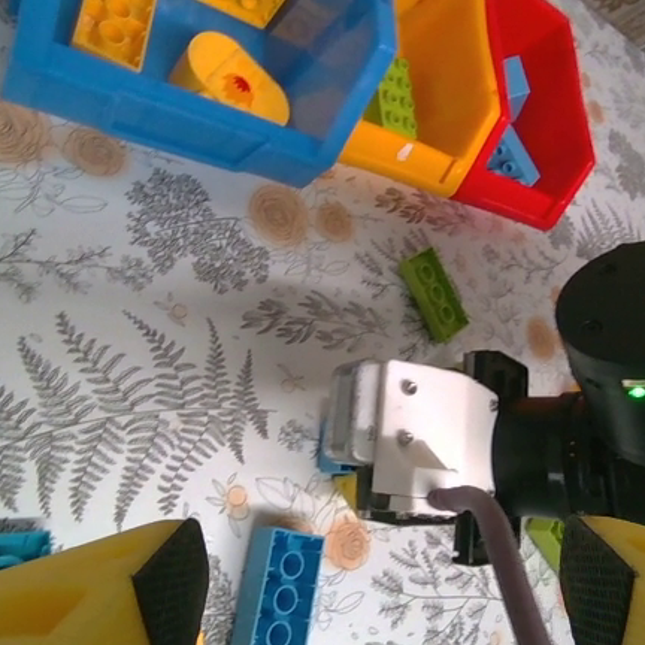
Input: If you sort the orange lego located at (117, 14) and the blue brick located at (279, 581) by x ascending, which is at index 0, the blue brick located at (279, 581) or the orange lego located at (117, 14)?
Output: The orange lego
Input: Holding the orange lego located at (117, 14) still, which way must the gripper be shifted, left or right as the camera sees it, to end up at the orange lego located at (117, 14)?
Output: Left
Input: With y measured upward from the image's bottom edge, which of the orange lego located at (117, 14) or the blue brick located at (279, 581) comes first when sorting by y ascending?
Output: The blue brick
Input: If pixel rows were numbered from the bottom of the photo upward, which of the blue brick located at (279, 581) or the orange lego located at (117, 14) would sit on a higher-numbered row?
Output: The orange lego
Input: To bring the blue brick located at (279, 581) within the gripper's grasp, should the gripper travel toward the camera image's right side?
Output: No
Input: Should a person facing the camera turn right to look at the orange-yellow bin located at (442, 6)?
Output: No
